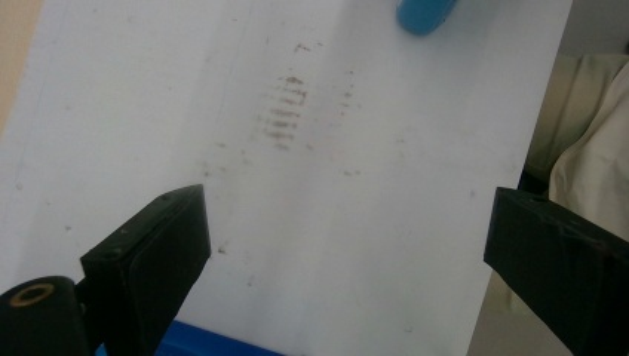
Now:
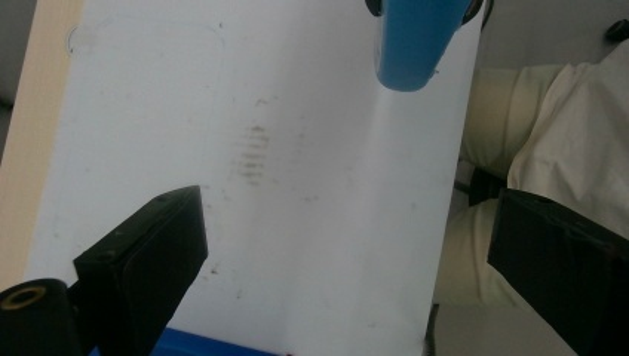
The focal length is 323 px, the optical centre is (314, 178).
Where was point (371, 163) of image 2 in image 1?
[428, 138]
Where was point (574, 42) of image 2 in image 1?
[596, 47]
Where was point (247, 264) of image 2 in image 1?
[264, 245]
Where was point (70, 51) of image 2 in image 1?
out of view
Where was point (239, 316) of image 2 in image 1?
[249, 307]
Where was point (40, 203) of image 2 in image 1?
[0, 145]
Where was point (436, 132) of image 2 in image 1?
[509, 109]
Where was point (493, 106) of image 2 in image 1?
[549, 92]
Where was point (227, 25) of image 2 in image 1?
out of view
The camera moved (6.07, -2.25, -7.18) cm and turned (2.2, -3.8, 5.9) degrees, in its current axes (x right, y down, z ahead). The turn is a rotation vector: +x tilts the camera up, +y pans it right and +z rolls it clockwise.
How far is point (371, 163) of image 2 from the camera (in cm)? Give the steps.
In image 1: (428, 138)
Lens distortion: small
Without the rotation = (428, 138) rotated by (-2.2, 3.8, -5.9) degrees = (448, 137)
Parallax in x = 448 - 371 = 77 px
Pixels from centre = 448 - 314 = 134 px
Depth = (focal length * move right - pixels from centre * move ahead) / parallax = (323 * 6.07 - 134 * (-7.18)) / 77 = (1960.61 - (-962.12)) / 77 = 2922.73 / 77 = 38.0 cm
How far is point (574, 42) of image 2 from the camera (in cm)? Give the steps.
In image 1: (596, 47)
Lens distortion: small
Without the rotation = (596, 47) rotated by (-2.2, 3.8, -5.9) degrees = (615, 23)
Parallax in x = 615 - 574 = 41 px
Pixels from centre = 615 - 314 = 301 px
Depth = (focal length * move right - pixels from centre * move ahead) / parallax = (323 * 6.07 - 301 * (-7.18)) / 41 = (1960.61 - (-2161.18)) / 41 = 4121.79 / 41 = 100.5 cm
